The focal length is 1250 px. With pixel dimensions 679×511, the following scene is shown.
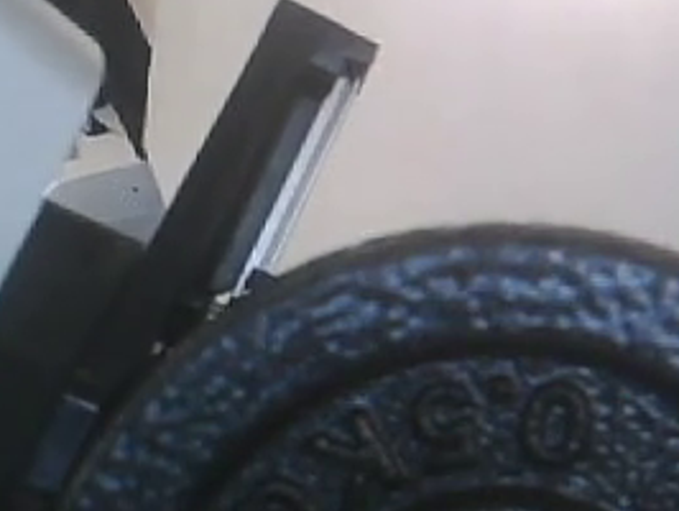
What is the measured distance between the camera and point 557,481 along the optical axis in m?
0.105

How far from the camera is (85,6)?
1341mm

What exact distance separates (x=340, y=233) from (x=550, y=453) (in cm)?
40.2

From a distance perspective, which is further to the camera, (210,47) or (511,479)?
(210,47)

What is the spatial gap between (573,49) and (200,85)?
1.574ft

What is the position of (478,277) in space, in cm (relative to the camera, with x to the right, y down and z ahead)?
(1.2, 0.2, 10.7)

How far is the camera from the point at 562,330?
10.6cm

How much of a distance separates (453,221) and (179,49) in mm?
487

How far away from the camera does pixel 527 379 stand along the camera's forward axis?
0.106 metres

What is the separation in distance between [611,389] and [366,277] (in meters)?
0.023

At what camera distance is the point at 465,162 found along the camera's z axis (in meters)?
0.397

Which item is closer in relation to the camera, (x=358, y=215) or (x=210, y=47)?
(x=358, y=215)

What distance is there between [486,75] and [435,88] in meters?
0.042

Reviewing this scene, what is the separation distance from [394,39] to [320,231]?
9.7cm

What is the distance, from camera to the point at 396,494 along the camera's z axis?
10.6 cm

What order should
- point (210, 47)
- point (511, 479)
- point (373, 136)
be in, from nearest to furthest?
point (511, 479), point (373, 136), point (210, 47)

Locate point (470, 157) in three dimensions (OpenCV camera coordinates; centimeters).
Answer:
(4.1, -3.1, 39.3)

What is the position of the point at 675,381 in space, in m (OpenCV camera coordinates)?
(0.029, 0.011, 0.105)

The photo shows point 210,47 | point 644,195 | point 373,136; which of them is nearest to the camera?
point 644,195

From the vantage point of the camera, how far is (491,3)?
38.9cm

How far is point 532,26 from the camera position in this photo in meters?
0.361

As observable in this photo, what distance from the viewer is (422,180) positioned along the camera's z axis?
0.430 metres
